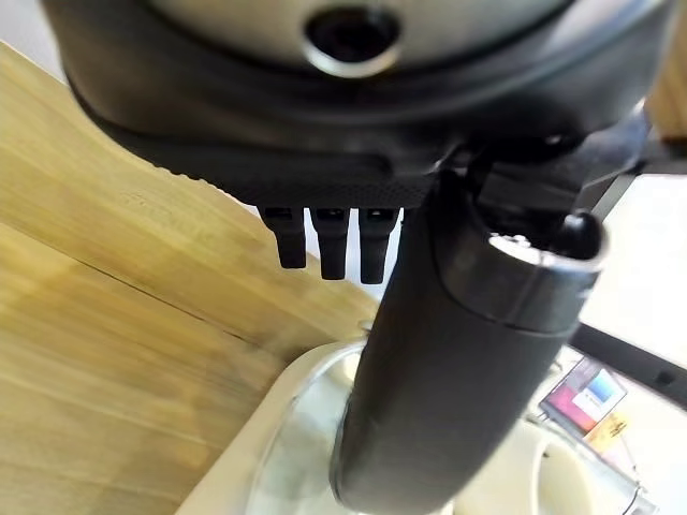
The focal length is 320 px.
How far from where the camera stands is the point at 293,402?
0.21 m

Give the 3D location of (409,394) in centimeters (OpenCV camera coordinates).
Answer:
(1.0, 2.4, 6.2)

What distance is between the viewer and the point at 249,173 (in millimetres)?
58

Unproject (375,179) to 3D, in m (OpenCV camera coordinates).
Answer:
(0.003, -0.017, 0.061)

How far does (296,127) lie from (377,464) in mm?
77

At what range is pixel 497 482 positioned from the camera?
0.17 meters

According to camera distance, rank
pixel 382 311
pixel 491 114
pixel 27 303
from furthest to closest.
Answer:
1. pixel 27 303
2. pixel 382 311
3. pixel 491 114

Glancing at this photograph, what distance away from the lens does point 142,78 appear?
0.04 meters

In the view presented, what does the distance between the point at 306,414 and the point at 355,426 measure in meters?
0.14

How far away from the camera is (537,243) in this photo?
0.184 feet

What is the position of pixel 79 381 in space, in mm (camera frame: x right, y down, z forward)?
(-154, 62, 180)

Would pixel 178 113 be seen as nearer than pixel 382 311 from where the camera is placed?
Yes

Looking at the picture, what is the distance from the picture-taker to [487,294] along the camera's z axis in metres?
0.05

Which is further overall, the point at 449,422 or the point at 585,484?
the point at 585,484

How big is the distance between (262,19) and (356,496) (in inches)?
4.33

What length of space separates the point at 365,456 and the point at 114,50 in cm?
9.0

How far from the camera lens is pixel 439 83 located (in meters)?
0.04

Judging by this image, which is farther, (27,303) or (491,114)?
(27,303)

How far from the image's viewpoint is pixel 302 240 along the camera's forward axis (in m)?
0.15

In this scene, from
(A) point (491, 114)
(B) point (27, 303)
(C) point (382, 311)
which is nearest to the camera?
(A) point (491, 114)

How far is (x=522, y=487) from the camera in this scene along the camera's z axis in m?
0.17

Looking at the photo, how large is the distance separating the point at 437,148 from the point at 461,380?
39mm

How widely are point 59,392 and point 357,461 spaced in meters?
0.19
